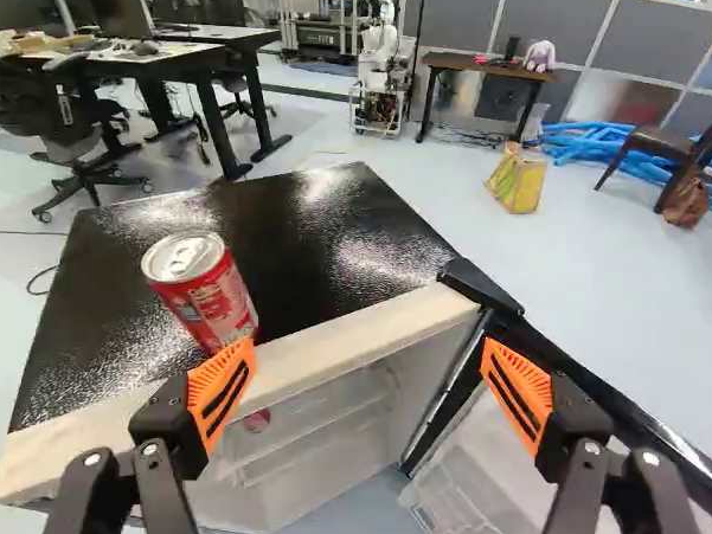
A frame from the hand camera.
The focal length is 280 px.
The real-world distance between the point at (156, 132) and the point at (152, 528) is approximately 3.54 m.
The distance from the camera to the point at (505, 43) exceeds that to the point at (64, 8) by 0.81 m.
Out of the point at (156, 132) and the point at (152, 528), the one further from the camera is the point at (156, 132).
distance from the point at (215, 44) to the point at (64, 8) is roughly 1.13 m
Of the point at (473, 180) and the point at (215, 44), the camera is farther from the point at (473, 180).
